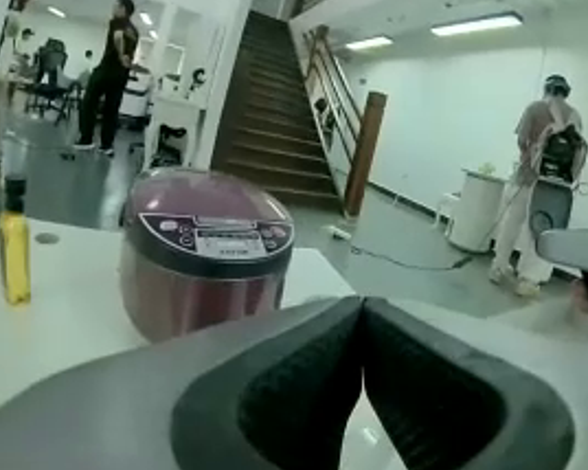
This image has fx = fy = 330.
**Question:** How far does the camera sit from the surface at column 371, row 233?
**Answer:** 291cm

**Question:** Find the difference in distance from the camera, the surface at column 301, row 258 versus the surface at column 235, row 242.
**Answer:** 53cm

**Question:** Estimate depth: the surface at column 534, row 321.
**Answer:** 187cm

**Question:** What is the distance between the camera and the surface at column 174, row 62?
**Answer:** 572cm

